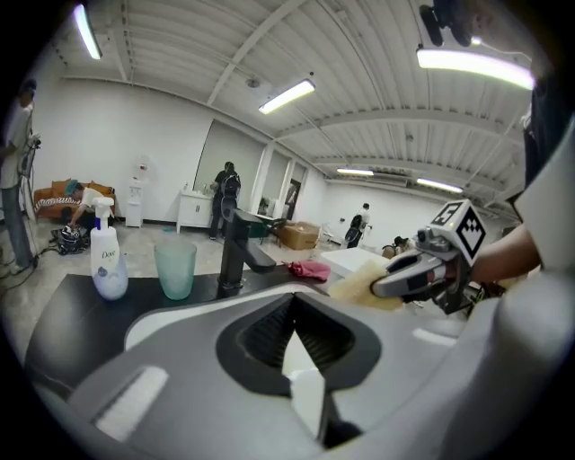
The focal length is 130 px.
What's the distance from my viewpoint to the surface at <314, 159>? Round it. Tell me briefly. 4.4 metres from the camera.
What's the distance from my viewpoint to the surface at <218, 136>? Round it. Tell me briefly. 2.6 metres from the camera.
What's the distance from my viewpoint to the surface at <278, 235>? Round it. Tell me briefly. 3.6 metres from the camera.
